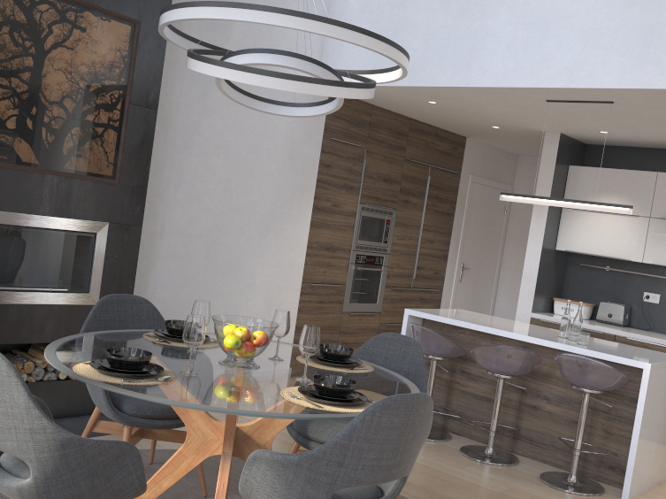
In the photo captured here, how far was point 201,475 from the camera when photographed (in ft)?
12.4

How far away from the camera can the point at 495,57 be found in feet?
17.9

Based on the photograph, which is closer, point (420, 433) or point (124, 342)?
point (420, 433)

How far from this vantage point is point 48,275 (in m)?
4.61

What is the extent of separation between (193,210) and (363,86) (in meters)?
2.95

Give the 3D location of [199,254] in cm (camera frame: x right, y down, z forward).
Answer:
(-98, 4, 583)

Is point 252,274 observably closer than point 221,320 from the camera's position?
No

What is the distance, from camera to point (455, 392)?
5710 millimetres

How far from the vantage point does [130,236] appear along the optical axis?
498 cm

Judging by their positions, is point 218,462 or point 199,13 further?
point 218,462

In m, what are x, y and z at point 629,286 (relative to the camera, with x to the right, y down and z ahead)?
(2.73, 0.34, 7.11)

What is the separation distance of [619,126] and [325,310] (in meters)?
2.92

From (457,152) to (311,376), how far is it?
5.45 meters

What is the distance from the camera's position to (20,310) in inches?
177

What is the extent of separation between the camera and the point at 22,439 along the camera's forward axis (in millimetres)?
2402

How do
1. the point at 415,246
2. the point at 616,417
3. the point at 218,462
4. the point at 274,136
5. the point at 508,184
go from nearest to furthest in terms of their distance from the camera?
the point at 218,462 < the point at 616,417 < the point at 274,136 < the point at 415,246 < the point at 508,184

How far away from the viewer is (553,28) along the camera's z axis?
5.18 meters

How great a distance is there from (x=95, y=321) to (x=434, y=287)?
4950 millimetres

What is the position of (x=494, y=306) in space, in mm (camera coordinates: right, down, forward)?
(1945, 685, 9330)

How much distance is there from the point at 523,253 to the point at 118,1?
19.1 ft

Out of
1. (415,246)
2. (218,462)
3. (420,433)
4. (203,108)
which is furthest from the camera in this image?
(415,246)

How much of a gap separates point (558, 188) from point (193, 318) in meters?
5.03

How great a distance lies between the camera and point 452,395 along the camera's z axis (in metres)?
5.72
